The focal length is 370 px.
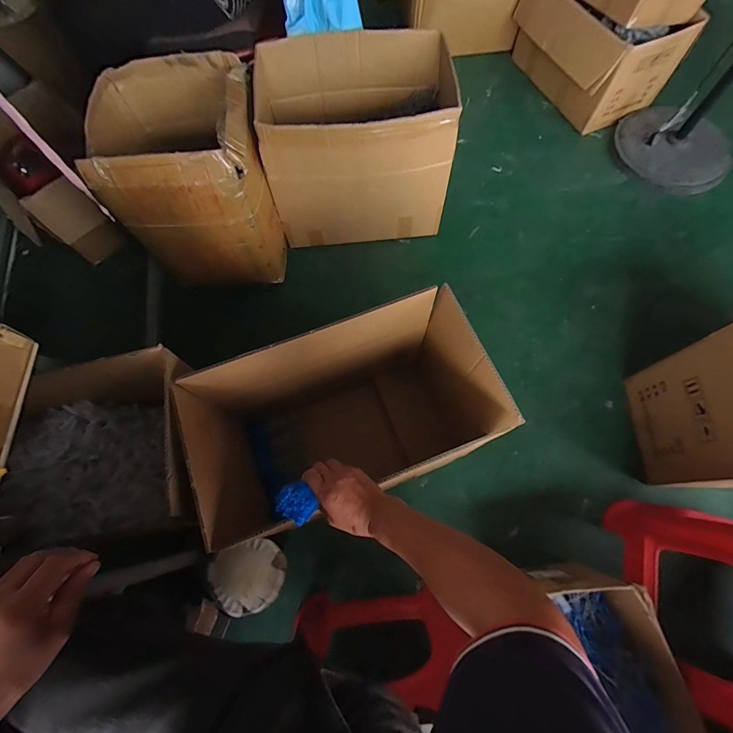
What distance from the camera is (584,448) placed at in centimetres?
101.7

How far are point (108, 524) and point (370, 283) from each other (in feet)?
3.185

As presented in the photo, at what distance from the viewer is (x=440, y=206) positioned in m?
1.164

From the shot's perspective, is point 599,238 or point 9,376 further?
point 599,238

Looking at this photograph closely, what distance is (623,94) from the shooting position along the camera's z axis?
1.388 metres

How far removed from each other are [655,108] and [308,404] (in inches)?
69.76

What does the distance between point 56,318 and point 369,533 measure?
114.2cm

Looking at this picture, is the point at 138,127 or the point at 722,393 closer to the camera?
the point at 722,393

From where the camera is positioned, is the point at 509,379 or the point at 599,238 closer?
the point at 509,379

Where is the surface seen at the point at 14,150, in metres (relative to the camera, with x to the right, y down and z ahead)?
(-1.009, -0.619, 1.068)

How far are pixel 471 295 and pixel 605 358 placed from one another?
1.449 ft

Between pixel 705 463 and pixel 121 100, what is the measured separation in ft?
5.373

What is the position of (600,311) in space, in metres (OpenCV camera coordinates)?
(0.741, -0.173, 1.178)

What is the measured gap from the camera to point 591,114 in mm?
1404

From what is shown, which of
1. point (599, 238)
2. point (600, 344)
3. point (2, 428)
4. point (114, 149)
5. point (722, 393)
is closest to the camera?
point (2, 428)

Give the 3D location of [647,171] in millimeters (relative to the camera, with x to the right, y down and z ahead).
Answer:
(1026, -710, 1358)

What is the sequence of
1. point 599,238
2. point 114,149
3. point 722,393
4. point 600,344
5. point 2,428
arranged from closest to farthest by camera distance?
point 2,428 → point 722,393 → point 114,149 → point 600,344 → point 599,238

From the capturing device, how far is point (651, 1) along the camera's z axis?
115.8 cm

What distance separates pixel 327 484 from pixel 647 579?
0.770m

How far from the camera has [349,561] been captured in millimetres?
962

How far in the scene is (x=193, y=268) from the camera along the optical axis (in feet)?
3.755

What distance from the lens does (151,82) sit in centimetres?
90.9

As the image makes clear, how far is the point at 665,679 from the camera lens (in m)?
0.675
